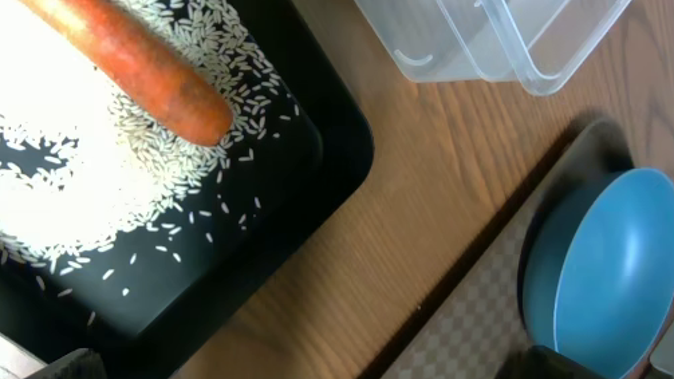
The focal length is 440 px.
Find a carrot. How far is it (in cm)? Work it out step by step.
Location: (134, 56)
Edge pixels: (98, 66), (137, 21)
Size in pixels = √((137 - 98)² + (66 - 21)²) = 60 px
Real size ≈ 2.6 cm
Distance = focal length · real size / size in pixels = 440 · 2.6 / 60 = 19.1 cm
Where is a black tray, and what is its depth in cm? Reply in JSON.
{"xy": [145, 346], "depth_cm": 22.5}
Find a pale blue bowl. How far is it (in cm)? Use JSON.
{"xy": [607, 249], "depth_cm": 42.4}
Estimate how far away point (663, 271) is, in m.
0.42
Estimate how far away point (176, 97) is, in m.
0.19
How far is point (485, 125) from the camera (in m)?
0.33
